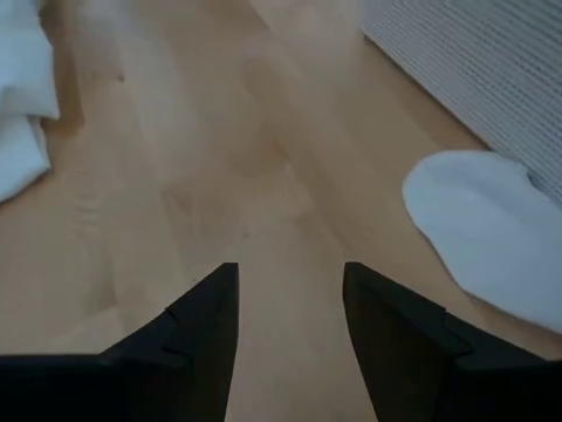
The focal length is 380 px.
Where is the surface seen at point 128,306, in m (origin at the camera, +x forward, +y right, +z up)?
(0.209, -0.086, -0.054)

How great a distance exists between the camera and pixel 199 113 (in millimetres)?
284

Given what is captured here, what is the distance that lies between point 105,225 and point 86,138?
0.09 m

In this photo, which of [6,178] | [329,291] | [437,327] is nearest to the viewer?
[437,327]

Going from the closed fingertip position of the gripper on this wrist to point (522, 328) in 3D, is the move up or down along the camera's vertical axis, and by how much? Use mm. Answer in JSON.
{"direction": "down", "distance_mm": 36}

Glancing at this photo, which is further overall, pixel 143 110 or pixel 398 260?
pixel 143 110

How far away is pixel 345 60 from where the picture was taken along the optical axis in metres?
0.30

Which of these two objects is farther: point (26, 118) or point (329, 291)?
point (26, 118)

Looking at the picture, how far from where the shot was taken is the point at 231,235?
0.23 metres

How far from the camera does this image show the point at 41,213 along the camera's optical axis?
9.86 inches

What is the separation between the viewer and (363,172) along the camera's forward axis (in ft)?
0.79

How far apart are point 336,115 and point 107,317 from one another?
194 mm

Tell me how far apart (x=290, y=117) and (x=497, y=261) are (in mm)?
155

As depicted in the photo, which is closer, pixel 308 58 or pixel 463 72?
pixel 463 72

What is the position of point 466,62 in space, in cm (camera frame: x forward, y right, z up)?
(22.7, 10.7, 8.6)

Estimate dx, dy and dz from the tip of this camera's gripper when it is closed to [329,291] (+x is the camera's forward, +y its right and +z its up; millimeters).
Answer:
(93, 22, -23)

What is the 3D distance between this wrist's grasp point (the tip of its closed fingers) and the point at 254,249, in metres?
0.11

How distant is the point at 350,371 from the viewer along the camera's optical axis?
18.1 centimetres

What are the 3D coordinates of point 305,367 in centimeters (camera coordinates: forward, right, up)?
(18.4, 1.1, -7.5)

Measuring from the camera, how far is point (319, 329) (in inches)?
7.59

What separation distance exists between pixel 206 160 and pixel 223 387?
19.4cm

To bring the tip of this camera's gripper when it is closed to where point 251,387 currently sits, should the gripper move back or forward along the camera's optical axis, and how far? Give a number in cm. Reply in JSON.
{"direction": "forward", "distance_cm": 7.2}

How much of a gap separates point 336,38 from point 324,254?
7.59 inches

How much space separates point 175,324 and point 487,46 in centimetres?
22.2

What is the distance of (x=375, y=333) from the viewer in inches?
3.36

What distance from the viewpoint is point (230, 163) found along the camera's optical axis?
0.26 m

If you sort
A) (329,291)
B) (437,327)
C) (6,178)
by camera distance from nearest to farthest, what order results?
(437,327) < (329,291) < (6,178)
